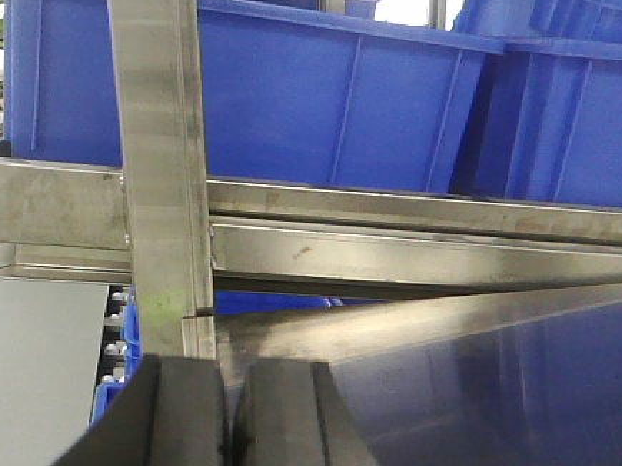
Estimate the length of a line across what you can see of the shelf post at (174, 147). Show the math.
True size ~ 6.1 cm
Opposite edges: (122, 151), (205, 146)
Size in the image = sqrt((205 - 122)**2 + (151 - 146)**2) = 83 px
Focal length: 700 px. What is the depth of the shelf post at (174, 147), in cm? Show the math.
Depth = focal length * true size / size in the image = 700 * 6.1 / 83 = 51.4 cm
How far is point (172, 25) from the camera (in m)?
0.49
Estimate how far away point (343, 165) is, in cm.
67.0
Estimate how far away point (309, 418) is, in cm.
9.5
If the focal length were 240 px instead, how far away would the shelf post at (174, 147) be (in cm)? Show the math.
Depth = focal length * true size / size in the image = 240 * 6.1 / 83 = 17.6 cm
